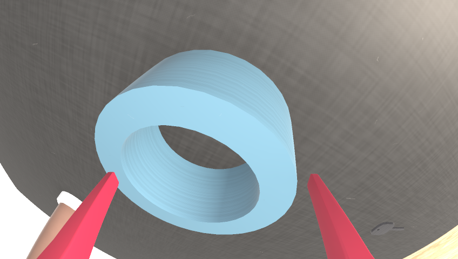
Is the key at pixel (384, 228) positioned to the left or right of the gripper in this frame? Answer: right
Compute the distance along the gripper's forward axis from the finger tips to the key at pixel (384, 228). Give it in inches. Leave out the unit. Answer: 1.2
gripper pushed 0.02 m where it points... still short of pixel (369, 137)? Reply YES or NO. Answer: YES.
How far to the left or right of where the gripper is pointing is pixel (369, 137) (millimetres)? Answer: 105 right
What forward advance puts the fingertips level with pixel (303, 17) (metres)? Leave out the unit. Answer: 0.043
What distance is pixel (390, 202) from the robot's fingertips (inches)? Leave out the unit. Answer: 7.6
